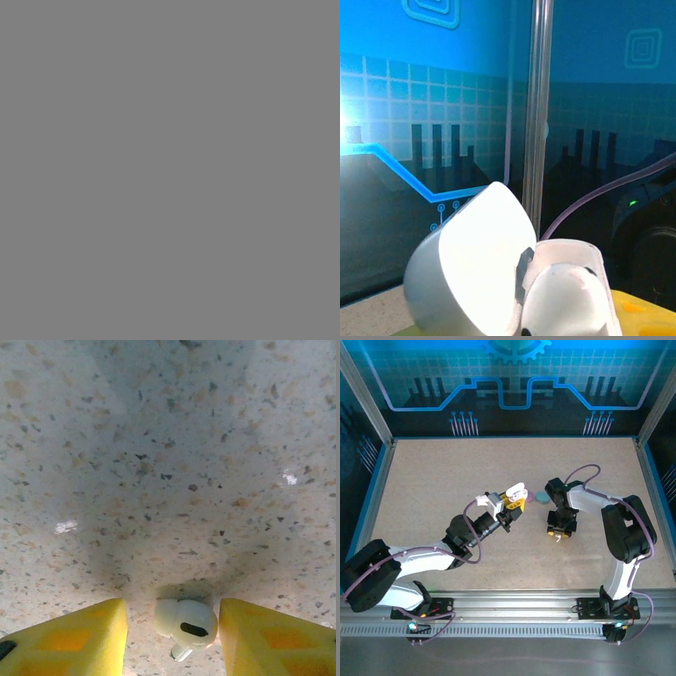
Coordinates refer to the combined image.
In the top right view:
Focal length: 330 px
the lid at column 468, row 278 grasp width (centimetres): 2.5
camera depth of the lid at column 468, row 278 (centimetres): 6.1
